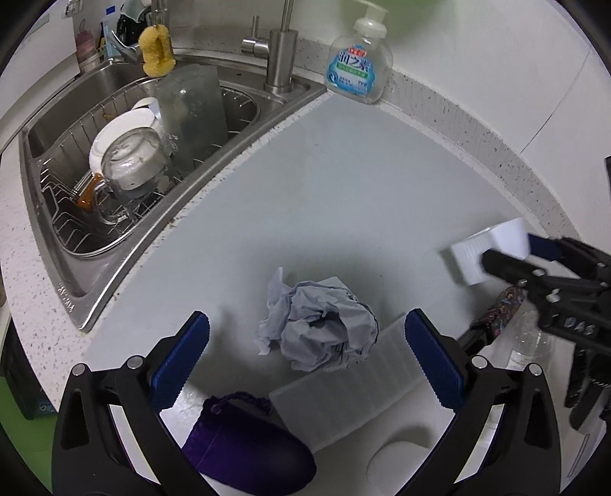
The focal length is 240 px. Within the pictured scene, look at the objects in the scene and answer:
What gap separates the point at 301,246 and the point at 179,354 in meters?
0.11

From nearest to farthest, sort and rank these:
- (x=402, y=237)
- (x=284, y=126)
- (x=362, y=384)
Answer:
(x=362, y=384) < (x=402, y=237) < (x=284, y=126)

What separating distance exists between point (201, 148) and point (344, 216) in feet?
0.61

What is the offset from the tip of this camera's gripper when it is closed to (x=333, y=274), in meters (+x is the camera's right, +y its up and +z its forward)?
(0.020, 0.016, 0.031)

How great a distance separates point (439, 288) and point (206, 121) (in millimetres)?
294

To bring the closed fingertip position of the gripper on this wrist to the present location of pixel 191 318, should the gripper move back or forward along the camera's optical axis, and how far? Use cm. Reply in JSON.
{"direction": "back", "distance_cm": 3.7}

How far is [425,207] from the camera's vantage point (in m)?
0.21

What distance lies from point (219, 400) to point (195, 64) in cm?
32.7

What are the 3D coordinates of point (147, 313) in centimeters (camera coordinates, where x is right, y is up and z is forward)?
(-10.5, -4.5, 12.7)

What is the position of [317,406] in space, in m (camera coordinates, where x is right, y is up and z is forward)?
(0.008, -0.097, 0.119)

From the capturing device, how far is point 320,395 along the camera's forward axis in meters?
0.12

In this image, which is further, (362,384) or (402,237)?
(402,237)

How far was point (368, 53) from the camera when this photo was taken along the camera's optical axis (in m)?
0.21

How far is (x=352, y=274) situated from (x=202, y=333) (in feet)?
0.35

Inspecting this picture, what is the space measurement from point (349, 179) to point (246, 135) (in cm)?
10.7

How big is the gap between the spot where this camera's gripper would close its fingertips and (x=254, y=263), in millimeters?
49

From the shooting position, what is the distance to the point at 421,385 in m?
0.13

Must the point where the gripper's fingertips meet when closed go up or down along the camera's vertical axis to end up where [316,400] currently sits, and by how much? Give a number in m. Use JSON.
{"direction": "down", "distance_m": 0.058}

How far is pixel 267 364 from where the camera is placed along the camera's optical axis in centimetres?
12.9

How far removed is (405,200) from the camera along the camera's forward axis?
206 mm

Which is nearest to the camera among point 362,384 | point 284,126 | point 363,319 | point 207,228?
point 363,319

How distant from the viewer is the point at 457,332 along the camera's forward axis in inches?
6.11

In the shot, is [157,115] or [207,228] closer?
[207,228]

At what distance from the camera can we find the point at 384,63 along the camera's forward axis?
0.755 ft

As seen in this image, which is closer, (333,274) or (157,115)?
(333,274)

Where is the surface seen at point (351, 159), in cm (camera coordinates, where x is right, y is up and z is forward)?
(4.6, 8.7, 21.8)

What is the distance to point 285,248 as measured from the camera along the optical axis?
16.5 cm
